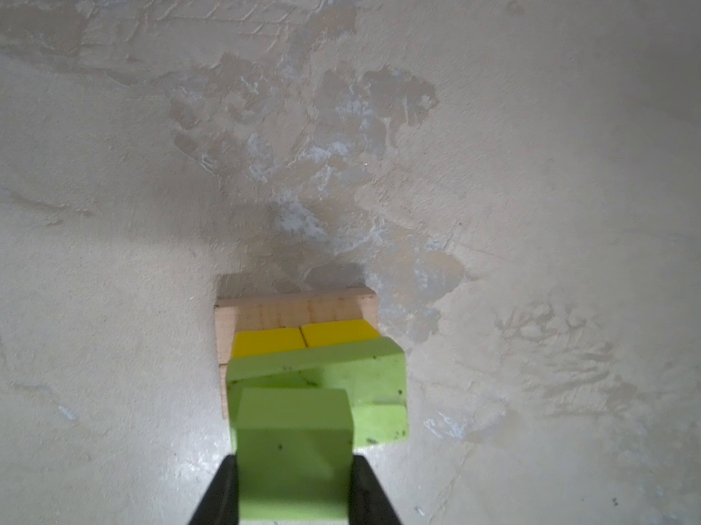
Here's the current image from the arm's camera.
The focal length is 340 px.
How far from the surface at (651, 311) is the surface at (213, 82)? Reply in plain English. Around 26.4 cm, point to point.
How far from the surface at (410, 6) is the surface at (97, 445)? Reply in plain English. Around 24.9 cm, point to point.
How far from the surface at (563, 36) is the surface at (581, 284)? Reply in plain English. Around 12.2 cm, point to point.
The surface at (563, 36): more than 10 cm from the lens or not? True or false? True
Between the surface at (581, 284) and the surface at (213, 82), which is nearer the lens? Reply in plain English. That would be the surface at (213, 82).
